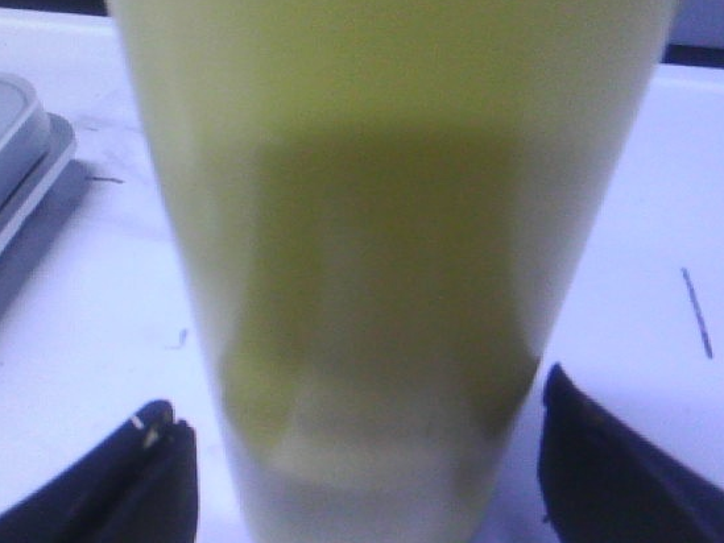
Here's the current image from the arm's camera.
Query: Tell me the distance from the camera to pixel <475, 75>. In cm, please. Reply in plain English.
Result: The depth at pixel <475, 75> is 6.7 centimeters.
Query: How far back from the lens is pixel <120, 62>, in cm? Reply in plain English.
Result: Looking through the camera, pixel <120, 62> is about 30.7 centimeters away.
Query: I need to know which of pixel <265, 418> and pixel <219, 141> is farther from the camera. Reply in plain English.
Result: Of pixel <265, 418> and pixel <219, 141>, the camera is farther from pixel <265, 418>.
